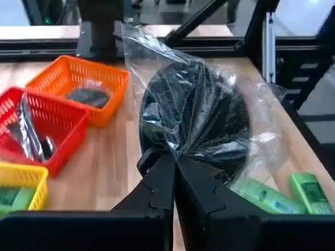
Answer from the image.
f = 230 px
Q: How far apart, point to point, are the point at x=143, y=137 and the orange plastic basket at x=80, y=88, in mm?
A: 369 mm
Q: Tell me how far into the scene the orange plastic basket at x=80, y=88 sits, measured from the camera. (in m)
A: 0.437 m
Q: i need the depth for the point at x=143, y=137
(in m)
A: 0.112 m
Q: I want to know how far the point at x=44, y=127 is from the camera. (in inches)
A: 15.4 in
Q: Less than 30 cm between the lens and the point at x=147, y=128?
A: yes
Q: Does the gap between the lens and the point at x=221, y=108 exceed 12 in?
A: no
